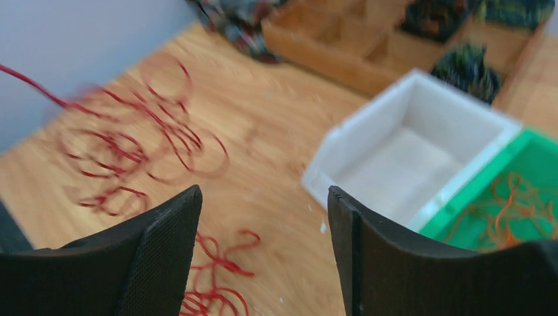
Input: Which way do you shift the gripper sideways to narrow the gap between it and the wooden divided box near [341, 37]?
Output: right
Input: Does the plaid cloth near [460, 68] have to be shifted right or left in the frame to come in line with the gripper?
Output: left
Input: The location of the white tray near [405, 151]: how do I move the wooden divided box near [341, 37] there, using the camera's left/right, up/down and forward/back? I need it in inches. No need to be exact. Positive means right and up and forward.
Output: (+2, -8, -5)
Input: Given the white tray near [405, 151], is the plaid cloth near [460, 68] down or up from it in the picture?
Output: up
